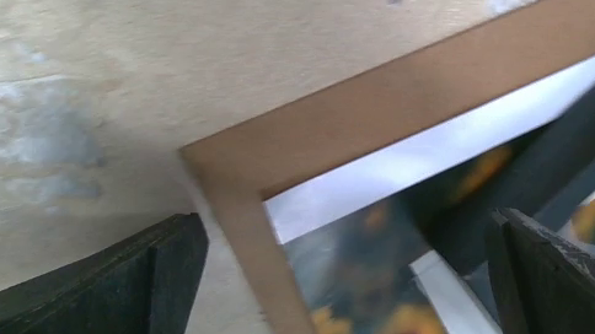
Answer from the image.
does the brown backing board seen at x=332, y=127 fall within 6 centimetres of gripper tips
Yes

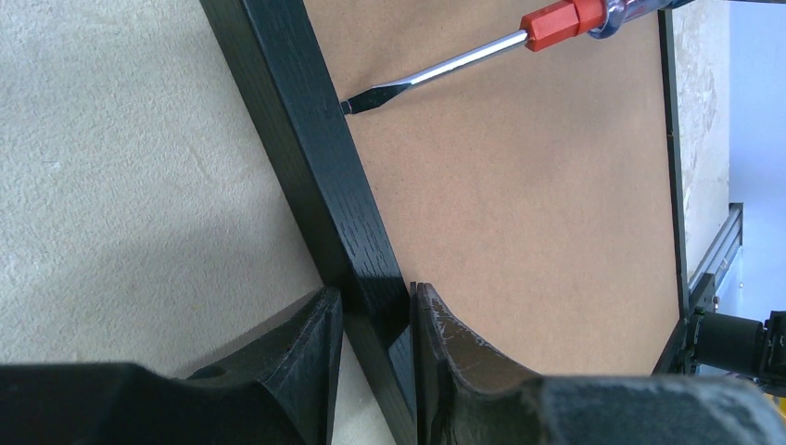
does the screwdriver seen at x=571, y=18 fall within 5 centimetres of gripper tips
No

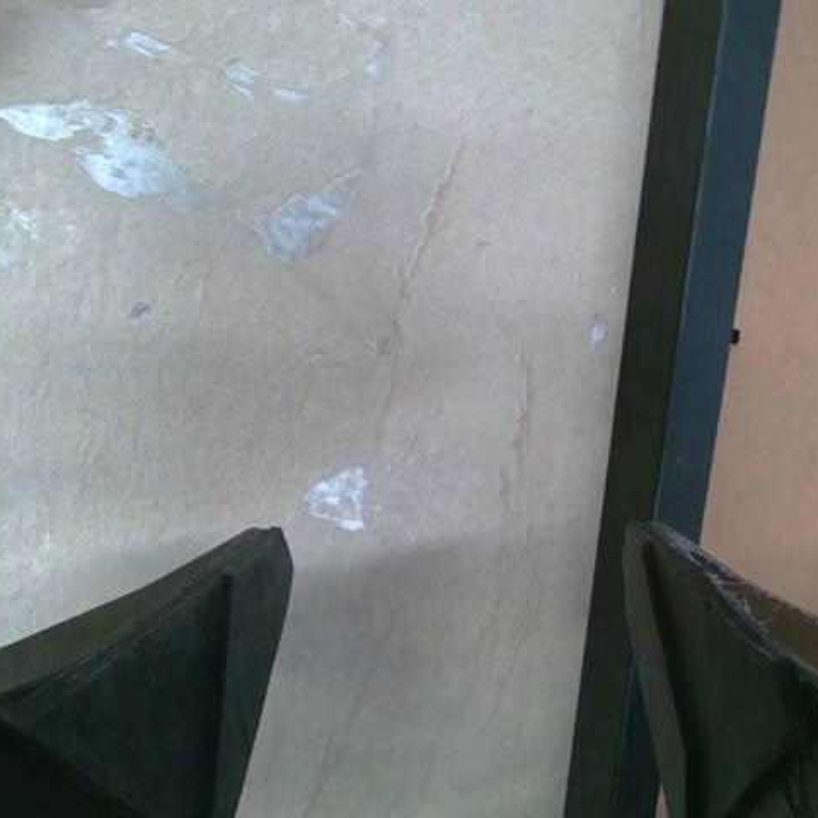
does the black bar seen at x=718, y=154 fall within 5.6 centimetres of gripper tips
No

